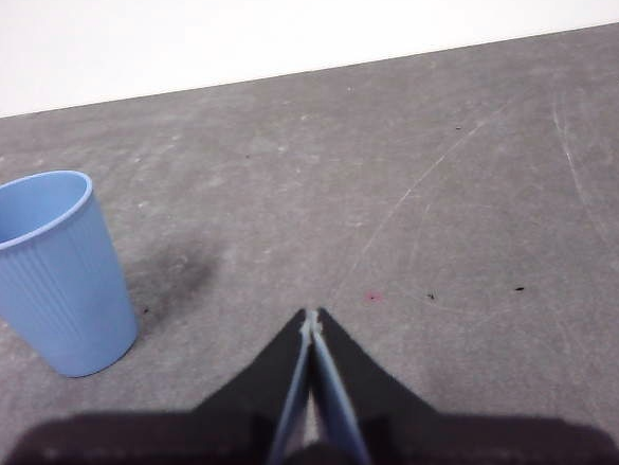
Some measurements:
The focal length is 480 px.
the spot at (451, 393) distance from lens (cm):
24
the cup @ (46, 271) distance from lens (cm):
23
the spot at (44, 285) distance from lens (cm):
24
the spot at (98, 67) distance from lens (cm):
75
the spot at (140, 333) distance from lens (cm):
31
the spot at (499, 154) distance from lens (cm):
41
